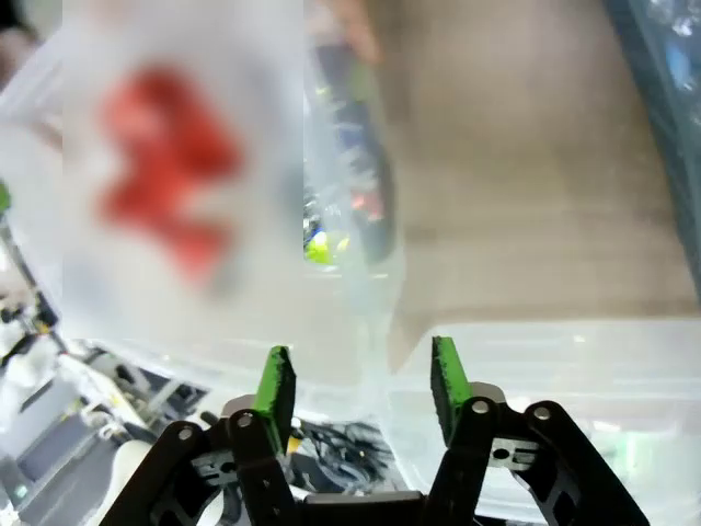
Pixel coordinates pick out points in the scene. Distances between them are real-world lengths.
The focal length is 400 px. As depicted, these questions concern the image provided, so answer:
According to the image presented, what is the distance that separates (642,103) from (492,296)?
19.8cm

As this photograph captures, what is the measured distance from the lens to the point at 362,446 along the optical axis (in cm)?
84.1

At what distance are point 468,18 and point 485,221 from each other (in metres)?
0.150

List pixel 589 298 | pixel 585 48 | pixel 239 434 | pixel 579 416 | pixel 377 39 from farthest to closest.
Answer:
1. pixel 579 416
2. pixel 589 298
3. pixel 377 39
4. pixel 585 48
5. pixel 239 434

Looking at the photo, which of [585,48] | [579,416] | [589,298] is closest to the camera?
[585,48]

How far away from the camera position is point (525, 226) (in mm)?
279

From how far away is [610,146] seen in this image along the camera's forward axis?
0.217 m

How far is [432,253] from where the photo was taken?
1.084 feet

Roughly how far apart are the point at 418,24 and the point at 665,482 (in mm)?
572

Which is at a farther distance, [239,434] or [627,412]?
[627,412]

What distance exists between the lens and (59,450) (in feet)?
11.676

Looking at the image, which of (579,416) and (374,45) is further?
(579,416)

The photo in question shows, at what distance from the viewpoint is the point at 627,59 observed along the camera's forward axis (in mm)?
180

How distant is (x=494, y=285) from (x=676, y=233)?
0.157 m

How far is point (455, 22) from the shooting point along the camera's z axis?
0.218 metres

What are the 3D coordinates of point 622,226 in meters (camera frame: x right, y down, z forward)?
(0.196, -0.032, 0.241)

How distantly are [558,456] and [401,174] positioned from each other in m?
0.250

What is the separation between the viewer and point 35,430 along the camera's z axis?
3.188 m

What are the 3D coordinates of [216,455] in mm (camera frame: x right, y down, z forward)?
(-36, 50, 96)

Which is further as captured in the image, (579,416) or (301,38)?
(579,416)

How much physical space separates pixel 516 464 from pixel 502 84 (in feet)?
0.744

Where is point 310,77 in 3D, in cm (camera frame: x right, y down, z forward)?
(-3.1, -15.0, 28.5)

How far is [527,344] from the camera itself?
0.336 metres
